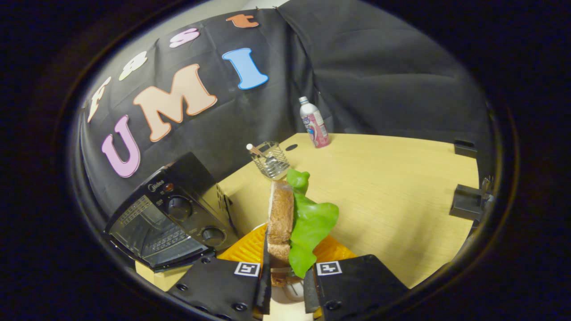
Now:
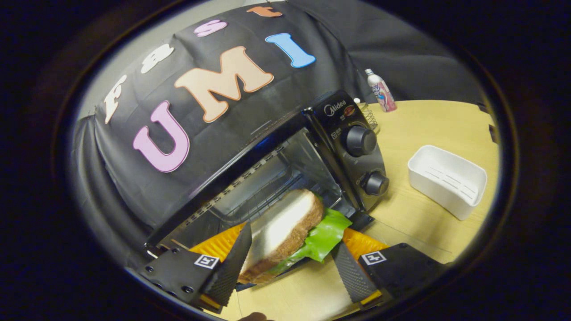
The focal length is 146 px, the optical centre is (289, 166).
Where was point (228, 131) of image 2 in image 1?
[170, 150]
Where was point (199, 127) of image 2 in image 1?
[148, 143]
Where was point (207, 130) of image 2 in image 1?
[153, 147]
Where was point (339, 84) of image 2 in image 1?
[286, 108]
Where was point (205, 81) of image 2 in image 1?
[156, 101]
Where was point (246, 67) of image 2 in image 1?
[193, 88]
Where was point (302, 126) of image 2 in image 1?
[143, 193]
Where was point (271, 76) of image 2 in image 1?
[214, 99]
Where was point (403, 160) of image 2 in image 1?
hidden
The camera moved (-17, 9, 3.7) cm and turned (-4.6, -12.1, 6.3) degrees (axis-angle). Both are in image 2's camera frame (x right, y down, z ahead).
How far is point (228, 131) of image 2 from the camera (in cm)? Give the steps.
In image 1: (170, 150)
Lens distortion: too large to triangulate
Depth by eye ≈ 51.7 cm
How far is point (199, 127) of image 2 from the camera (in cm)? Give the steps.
In image 1: (148, 143)
Lens distortion: too large to triangulate
Depth by eye ≈ 47.1 cm
